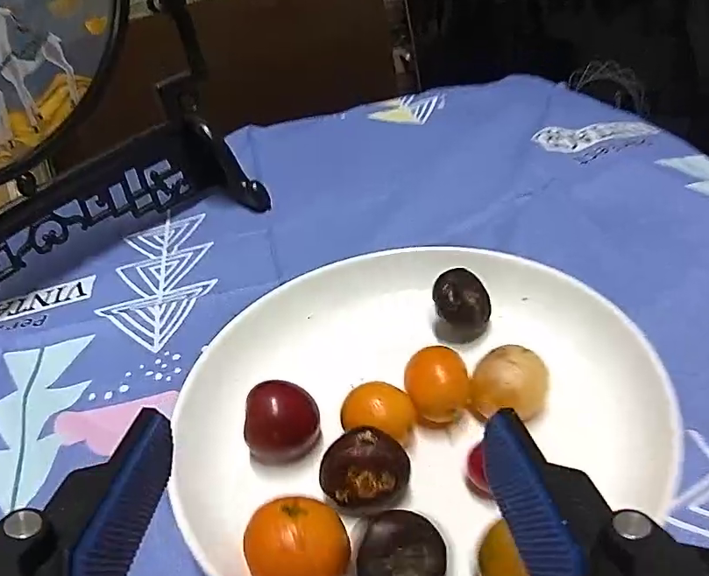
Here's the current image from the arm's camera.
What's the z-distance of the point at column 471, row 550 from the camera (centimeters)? It's about 21.9 centimetres away.
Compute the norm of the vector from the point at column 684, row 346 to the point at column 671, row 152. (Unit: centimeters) Best guess: 27.6 centimetres.
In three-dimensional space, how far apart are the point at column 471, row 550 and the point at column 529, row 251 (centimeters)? About 23.4 centimetres apart.
